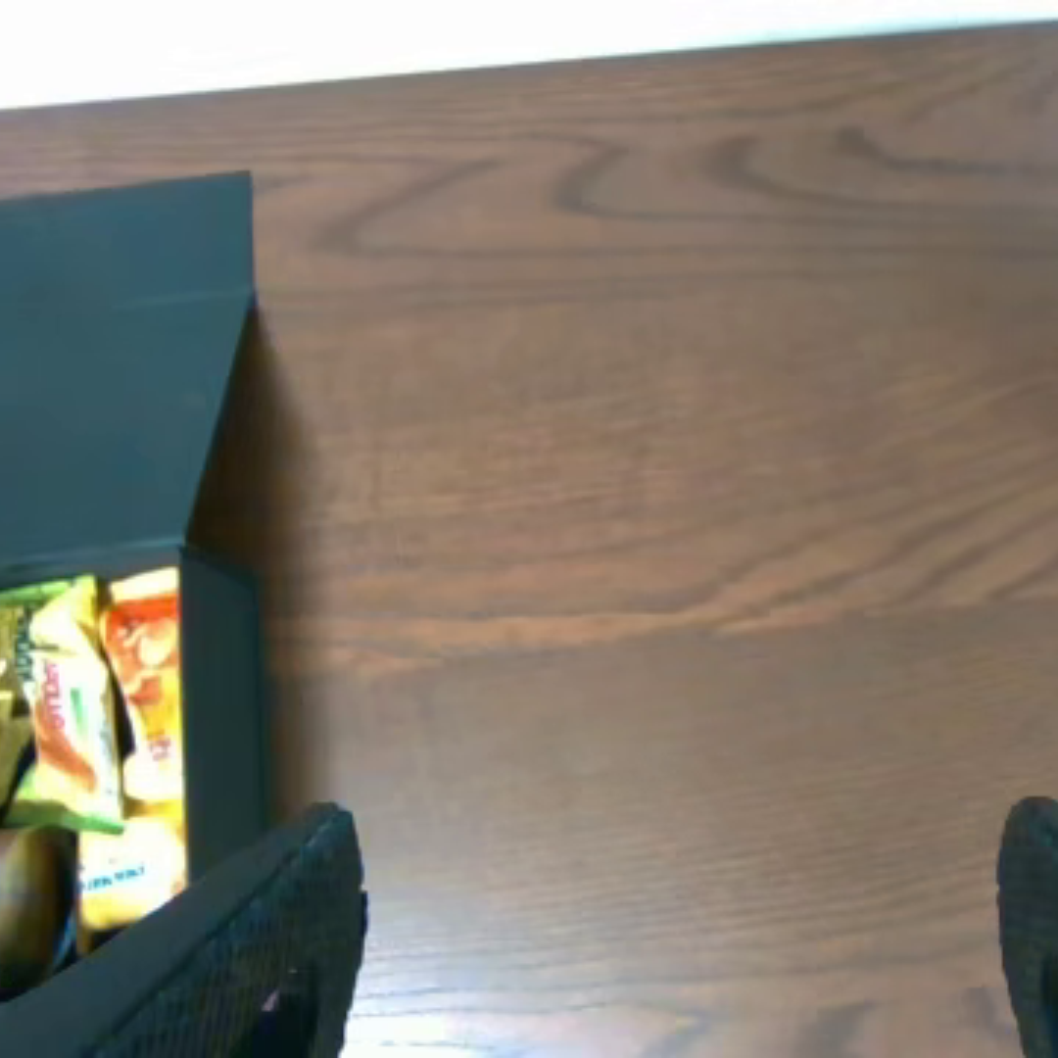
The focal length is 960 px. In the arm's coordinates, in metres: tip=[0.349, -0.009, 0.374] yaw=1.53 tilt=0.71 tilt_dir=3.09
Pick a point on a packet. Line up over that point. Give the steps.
Packet: at (72, 780)
Spot straight below the gripper: (660, 817)
Offset right in the picture: about -0.265 m
Offset up in the picture: about 0.013 m
Picture right, in the arm's axes = (cos(yaw), sin(yaw)) = (cos(1.53), sin(1.53)) = (0.041, 0.999)
Picture up, in the arm's axes = (-sin(yaw), cos(yaw)) = (-0.999, 0.041)
Move = offset right * picture right + offset up * picture up = -0.265 * (0.041, 0.999) + 0.013 * (-0.999, 0.041) = (-0.024, -0.264) m
Target = tip + move = (0.349, -0.009) + (-0.024, -0.264) = (0.325, -0.273) m
Distance to move = sqrt((-0.024)^2 + (-0.264)^2) = 0.265 m
Lined up before the move (within 0.02 m)? 0.265 >= 0.02, so no
